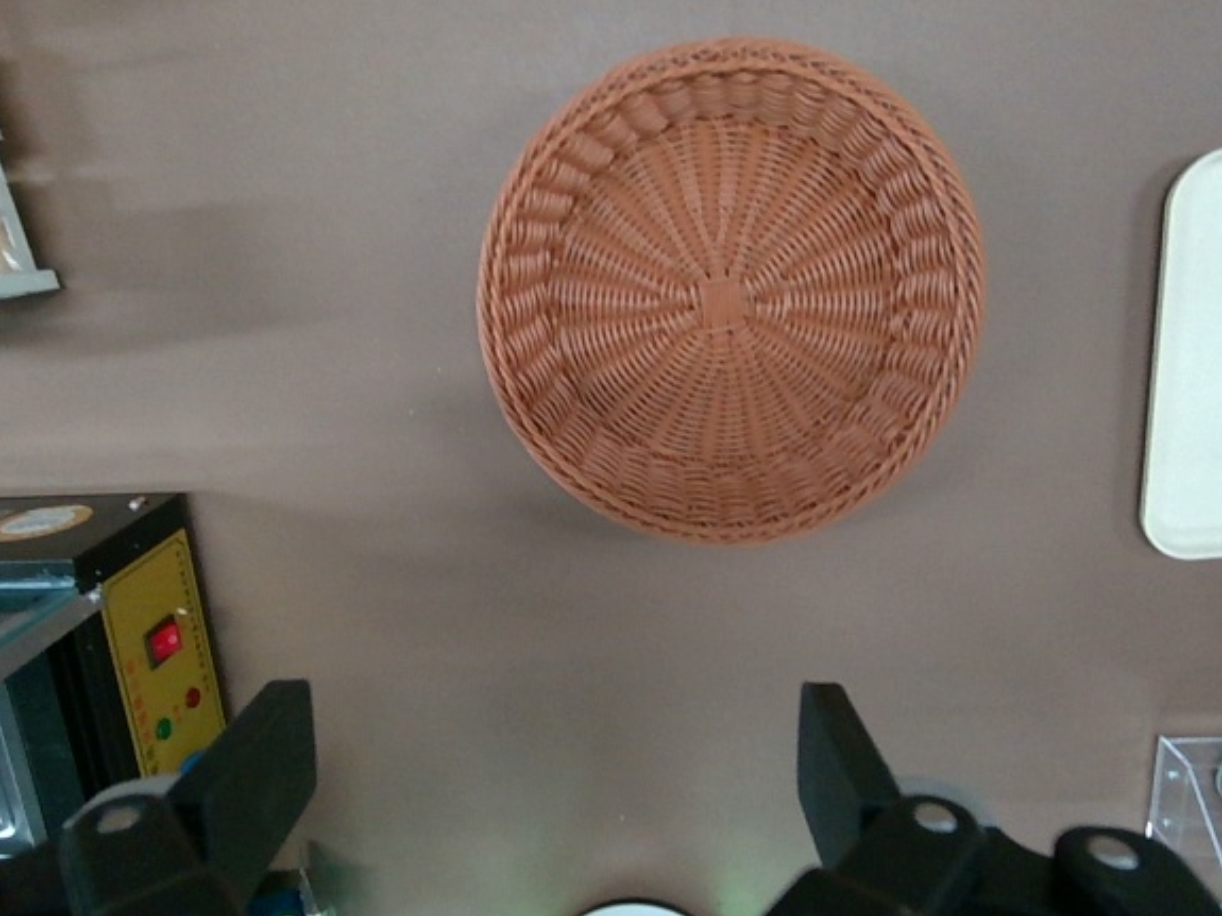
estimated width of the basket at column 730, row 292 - 28.8 centimeters
